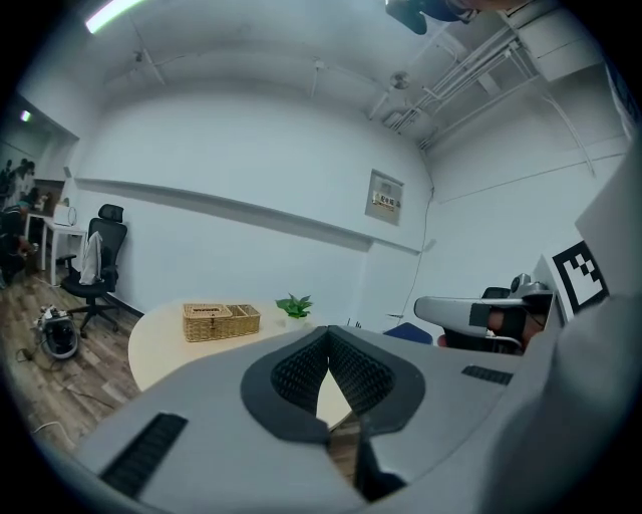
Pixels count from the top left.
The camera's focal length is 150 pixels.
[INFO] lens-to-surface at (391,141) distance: 1.6 meters
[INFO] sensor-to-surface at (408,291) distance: 1.7 meters
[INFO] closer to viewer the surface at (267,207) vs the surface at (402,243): the surface at (267,207)
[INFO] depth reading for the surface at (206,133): 1.1 meters
